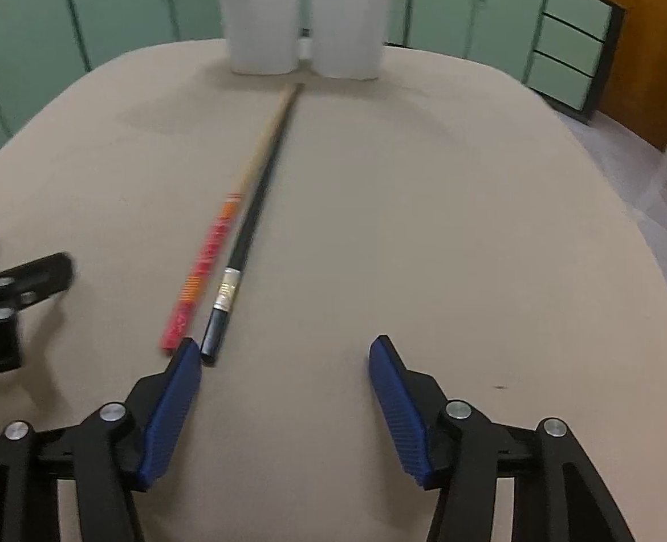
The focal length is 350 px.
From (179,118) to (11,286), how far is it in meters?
0.18

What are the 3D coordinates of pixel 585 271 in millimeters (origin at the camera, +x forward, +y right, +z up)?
(159, 142, -2)

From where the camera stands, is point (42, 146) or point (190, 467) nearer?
point (190, 467)

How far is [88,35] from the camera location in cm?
87.1

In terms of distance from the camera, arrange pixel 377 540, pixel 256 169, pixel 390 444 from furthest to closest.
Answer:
pixel 256 169, pixel 390 444, pixel 377 540

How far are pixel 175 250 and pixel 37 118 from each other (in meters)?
0.29

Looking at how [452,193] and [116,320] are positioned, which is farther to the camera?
[452,193]

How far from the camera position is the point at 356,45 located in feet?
0.81

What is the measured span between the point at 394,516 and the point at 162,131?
25.7 cm

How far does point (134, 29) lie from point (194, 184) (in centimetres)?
150.8

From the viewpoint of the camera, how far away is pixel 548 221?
0.18 m

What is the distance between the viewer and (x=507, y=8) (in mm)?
1261

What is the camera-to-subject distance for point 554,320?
0.14 meters

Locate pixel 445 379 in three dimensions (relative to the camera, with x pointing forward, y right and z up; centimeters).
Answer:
(12.1, 4.2, -4.0)

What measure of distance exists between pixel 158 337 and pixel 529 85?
6.950 ft

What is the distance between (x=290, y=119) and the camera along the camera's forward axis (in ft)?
0.73

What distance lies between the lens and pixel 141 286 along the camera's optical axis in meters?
0.13

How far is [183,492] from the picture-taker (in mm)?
88

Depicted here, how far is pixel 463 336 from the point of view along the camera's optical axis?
0.13 m

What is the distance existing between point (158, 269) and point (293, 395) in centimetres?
8.2

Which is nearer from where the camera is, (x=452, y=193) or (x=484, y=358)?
(x=484, y=358)

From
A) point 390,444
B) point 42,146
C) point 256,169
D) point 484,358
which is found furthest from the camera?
point 42,146

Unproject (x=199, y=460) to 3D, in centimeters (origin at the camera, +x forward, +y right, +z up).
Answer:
(9.6, -4.2, -6.3)
